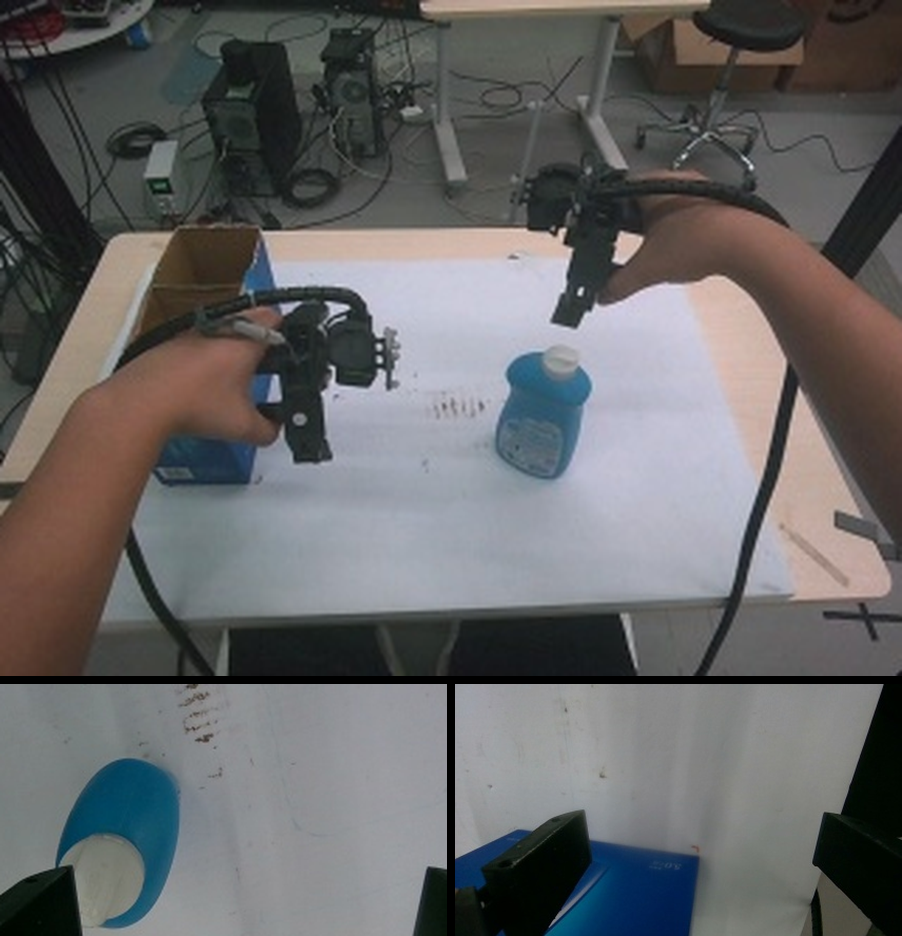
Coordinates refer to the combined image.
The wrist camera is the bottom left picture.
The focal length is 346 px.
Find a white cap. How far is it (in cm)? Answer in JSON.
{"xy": [118, 846], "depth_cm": 13.4}
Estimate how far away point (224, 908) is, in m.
0.342
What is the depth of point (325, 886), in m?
0.347
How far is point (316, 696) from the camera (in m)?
0.308
